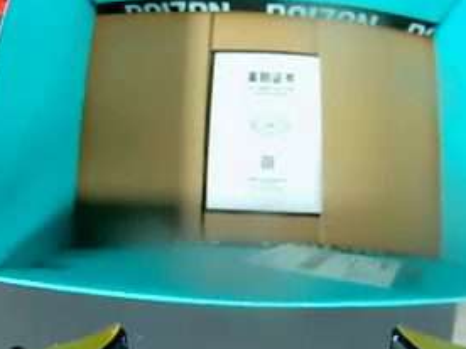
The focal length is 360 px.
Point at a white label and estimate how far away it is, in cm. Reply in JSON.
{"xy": [262, 128], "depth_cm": 34.7}
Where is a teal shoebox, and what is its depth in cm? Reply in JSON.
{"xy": [24, 112], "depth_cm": 23.4}
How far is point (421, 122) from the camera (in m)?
0.344
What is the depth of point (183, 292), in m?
0.200
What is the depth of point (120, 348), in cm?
10.5
